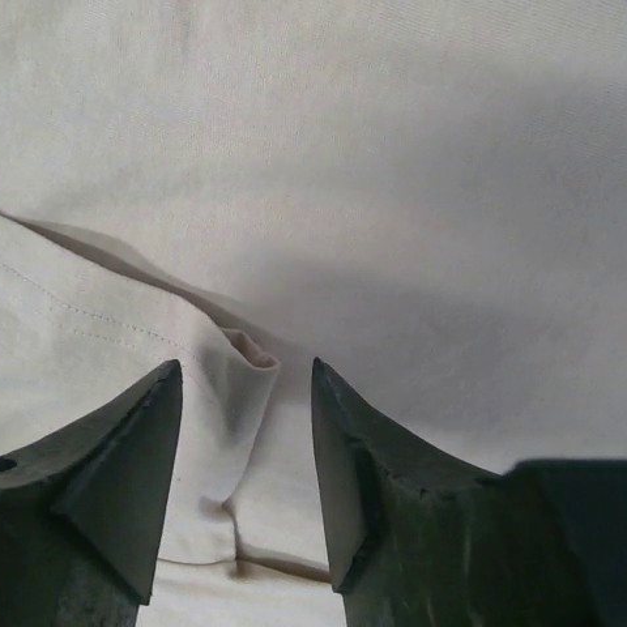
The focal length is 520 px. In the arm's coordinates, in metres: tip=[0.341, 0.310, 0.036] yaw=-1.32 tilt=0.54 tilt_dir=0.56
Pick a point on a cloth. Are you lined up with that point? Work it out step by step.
Cloth: pixel (410, 192)
Where the gripper would land: (255, 352)
Gap right in the image ≈ 0.044 m
Gap up in the image ≈ 0.051 m
Image right, in the arm's axes = (cos(yaw), sin(yaw)) = (cos(-1.32), sin(-1.32)) = (0.248, -0.969)
Image up, in the arm's axes = (-sin(yaw), cos(yaw)) = (0.969, 0.248)
Move = gap right × image right + gap up × image up = 0.044 × (0.248, -0.969) + 0.051 × (0.969, 0.248) = (0.060, -0.030) m
New position = tip + move = (0.341, 0.310) + (0.060, -0.030) = (0.401, 0.280) m
Distance to move = √(0.060² + (-0.030)²) = 0.067 m
Lined up (within 0.02 m)? 0.067 ≥ 0.02, so no
